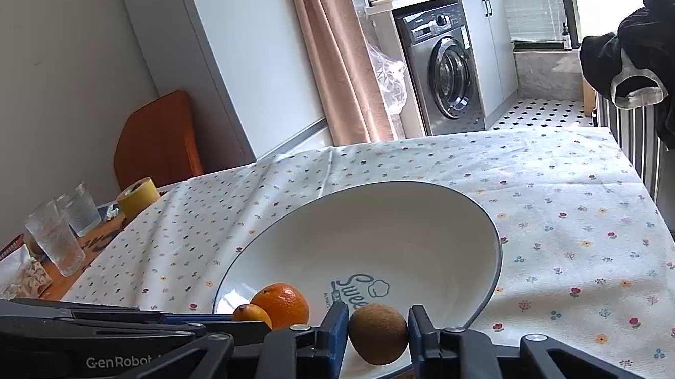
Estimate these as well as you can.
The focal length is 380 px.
What's the range from the camera to the orange located at [281, 301]?
A: 11.9 cm B: 23.8 cm
B
Grasp planning: width of the rough tan round fruit located at [376, 328] (cm)?
2.0 cm.
I'd like to know which is nearer the camera: the rough tan round fruit located at [376, 328] or the white plate.
A: the white plate B: the rough tan round fruit
B
